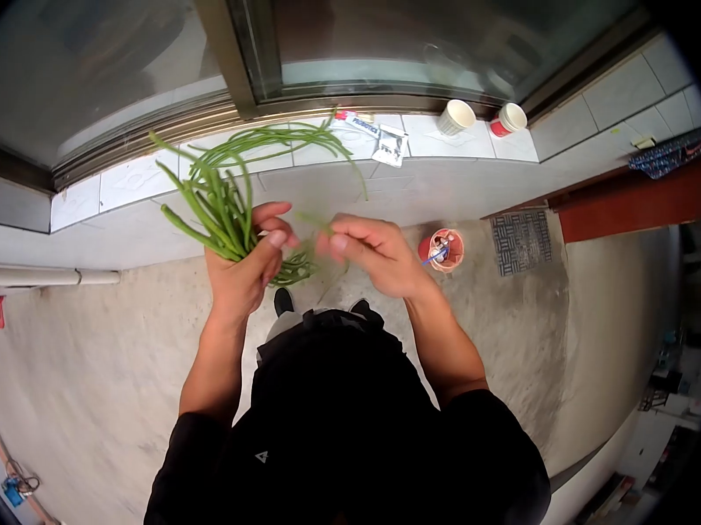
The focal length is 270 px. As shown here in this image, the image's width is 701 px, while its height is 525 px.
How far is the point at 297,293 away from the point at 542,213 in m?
2.025

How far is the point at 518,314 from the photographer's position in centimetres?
175.7

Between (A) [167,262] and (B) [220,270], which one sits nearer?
(B) [220,270]

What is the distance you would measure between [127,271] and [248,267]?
5.983ft

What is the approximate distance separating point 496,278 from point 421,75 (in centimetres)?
156.5

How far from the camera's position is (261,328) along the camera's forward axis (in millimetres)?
1362

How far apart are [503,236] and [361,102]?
1.651 metres

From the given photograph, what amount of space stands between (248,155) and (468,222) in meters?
1.499

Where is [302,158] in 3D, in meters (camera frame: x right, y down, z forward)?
(-0.095, -0.212, 0.514)

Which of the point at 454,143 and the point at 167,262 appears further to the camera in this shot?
the point at 167,262

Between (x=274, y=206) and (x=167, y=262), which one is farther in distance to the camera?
(x=167, y=262)

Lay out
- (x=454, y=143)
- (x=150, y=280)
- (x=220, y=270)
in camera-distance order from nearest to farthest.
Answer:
(x=220, y=270)
(x=454, y=143)
(x=150, y=280)

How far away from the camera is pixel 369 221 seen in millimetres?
273

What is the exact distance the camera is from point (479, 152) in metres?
0.586

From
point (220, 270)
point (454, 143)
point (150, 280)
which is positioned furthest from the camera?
point (150, 280)

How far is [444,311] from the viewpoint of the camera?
329mm

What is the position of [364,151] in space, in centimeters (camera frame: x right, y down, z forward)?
(3.1, -23.0, 53.0)

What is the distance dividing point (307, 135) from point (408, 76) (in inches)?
12.02

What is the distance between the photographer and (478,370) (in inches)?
14.51

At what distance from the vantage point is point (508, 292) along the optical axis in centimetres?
173.9

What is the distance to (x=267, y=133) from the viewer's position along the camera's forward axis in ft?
1.621

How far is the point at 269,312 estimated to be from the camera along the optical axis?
1431 millimetres

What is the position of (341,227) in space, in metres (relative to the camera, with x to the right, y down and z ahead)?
(-0.009, -0.035, 0.269)
